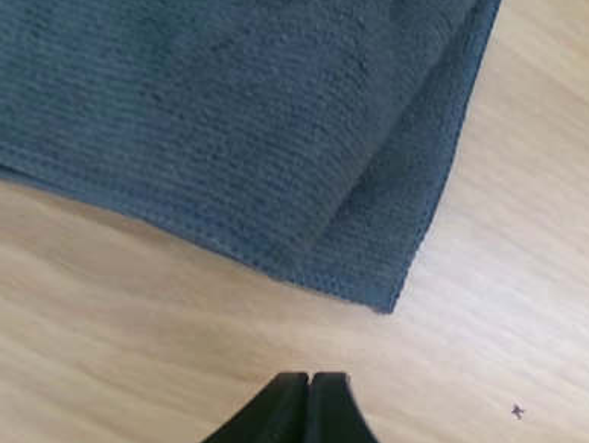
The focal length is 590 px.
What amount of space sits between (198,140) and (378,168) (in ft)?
0.15

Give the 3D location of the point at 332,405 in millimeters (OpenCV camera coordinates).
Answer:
(7, 33, 104)

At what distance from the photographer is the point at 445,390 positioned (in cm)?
16.0

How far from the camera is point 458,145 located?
167 mm

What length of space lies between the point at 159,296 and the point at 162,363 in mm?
17

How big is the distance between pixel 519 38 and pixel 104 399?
0.503ft

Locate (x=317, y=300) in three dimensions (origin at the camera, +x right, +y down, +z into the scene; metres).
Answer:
(0.006, 0.021, 0.160)

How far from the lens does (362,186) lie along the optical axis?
6.07 inches

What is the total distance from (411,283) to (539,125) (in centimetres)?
6.2

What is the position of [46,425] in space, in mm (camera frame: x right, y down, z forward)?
(-61, 50, 152)

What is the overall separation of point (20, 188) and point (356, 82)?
3.47 inches

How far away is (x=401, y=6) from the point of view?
0.15m

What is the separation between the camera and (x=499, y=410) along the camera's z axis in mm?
160

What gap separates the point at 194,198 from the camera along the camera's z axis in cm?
14.3

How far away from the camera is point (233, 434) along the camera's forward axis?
92 millimetres

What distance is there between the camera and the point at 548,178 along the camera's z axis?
16.8 cm

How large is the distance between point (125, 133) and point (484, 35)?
0.10 meters

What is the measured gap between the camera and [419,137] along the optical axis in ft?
0.52
